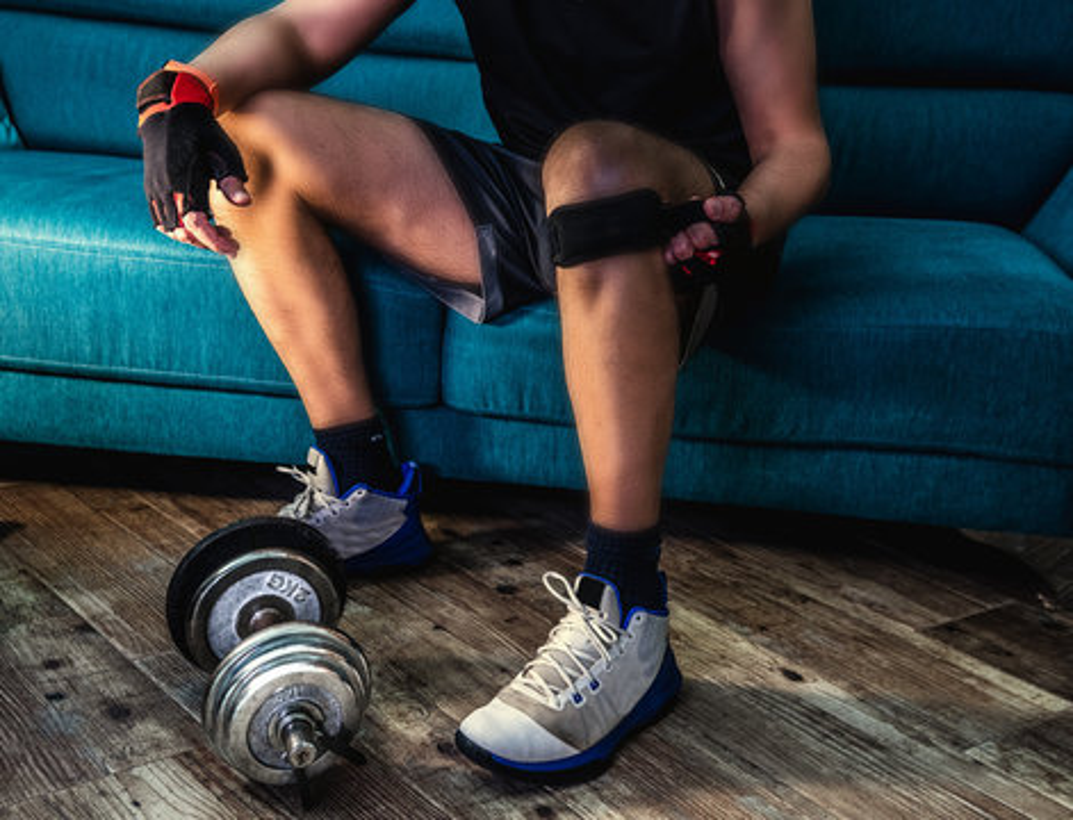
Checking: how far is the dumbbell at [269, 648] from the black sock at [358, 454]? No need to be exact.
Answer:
Looks like 0.6 m.
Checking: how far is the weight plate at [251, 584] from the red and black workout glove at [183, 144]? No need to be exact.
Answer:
Looks like 0.5 m.
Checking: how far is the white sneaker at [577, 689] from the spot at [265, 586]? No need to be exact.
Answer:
Looks like 0.3 m.
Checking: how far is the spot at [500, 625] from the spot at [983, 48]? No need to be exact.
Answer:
Looks like 1.3 m.
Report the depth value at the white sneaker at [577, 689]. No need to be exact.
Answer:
1.9 m, roughly.
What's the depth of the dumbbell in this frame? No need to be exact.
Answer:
Somewhere near 1.7 m.
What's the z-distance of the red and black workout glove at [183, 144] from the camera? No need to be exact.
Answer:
Estimated at 2.0 m.
